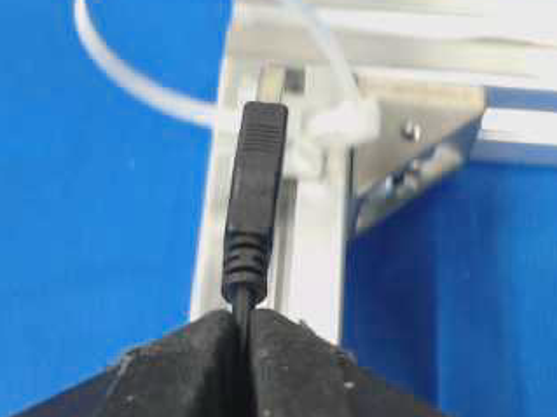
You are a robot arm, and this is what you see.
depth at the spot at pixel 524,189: 269mm.
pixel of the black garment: Not in view.
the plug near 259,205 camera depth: 168mm.
